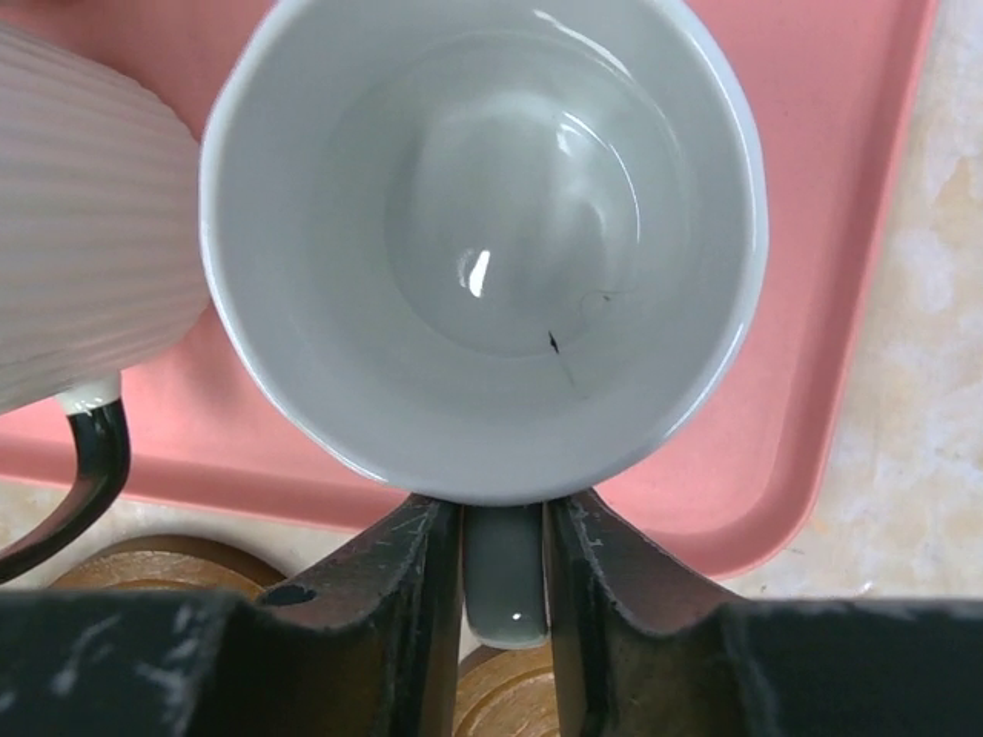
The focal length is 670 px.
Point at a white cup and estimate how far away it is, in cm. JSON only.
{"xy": [42, 287], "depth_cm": 12.2}
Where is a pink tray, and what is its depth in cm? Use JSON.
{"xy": [824, 54], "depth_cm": 17.4}
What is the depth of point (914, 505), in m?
0.201
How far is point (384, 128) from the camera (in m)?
0.129
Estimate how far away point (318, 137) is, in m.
0.115
